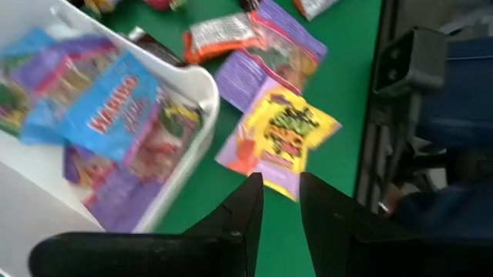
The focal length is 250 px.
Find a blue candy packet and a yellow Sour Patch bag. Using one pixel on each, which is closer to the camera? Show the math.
Blue candy packet: at (105, 125), depth ≈ 16.8 cm
Yellow Sour Patch bag: at (283, 128), depth ≈ 18.9 cm
Depths: 16.8 < 18.9
Answer: blue candy packet
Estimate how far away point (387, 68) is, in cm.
20.3
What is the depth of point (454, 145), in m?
0.462
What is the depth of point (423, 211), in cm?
40.1
